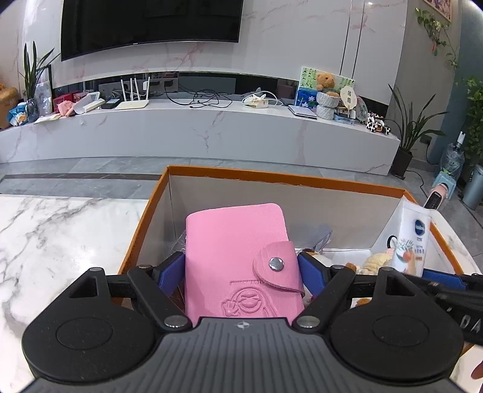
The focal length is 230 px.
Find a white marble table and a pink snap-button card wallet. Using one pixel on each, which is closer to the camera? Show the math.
White marble table: at (60, 236), depth ≈ 25.6 cm
Pink snap-button card wallet: at (238, 260), depth ≈ 11.5 cm
Depths: 11.5 < 25.6
Closer to the camera: pink snap-button card wallet
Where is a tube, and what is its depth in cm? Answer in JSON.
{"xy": [411, 239], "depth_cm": 12.6}
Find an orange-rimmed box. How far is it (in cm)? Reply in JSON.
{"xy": [272, 175], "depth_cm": 22.2}
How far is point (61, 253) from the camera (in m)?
0.234
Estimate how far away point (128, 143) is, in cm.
118.7
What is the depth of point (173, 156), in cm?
126.6
